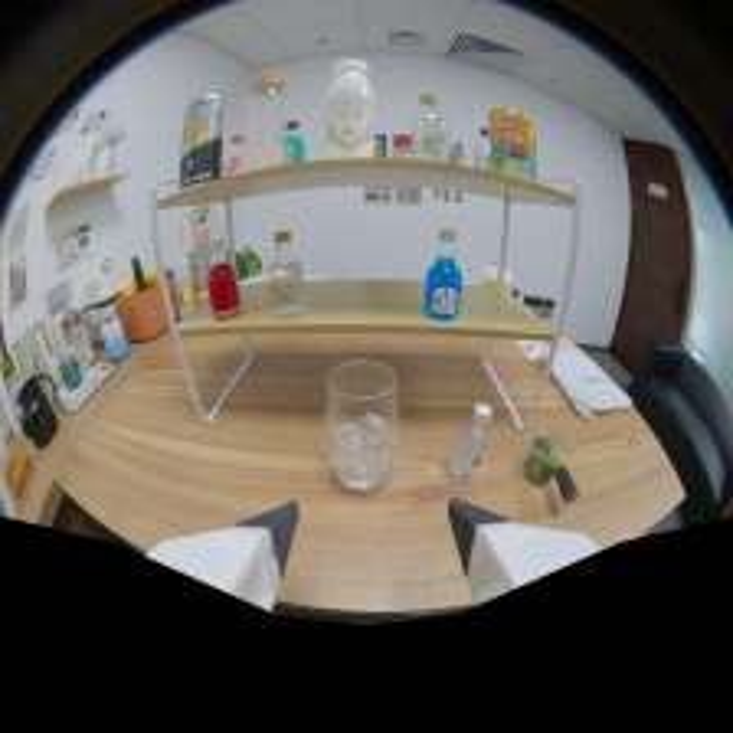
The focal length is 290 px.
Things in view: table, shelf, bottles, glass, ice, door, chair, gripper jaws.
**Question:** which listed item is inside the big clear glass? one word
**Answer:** Ice

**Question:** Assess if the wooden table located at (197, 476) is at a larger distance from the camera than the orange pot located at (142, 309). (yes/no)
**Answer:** No.

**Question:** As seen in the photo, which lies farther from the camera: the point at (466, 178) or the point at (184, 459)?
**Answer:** The point at (184, 459).

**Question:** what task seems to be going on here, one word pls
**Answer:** Bartending

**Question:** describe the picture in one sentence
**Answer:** A fisheye view shows two gripper jaws over a wooden table with a glass, a small clear bottle and a small container of green pieces, in front of a two-level shelf of colorful bottles and cans.

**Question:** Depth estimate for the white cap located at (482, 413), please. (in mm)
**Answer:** 264 mm.

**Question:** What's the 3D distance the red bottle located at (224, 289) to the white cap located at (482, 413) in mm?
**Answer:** 316 mm.

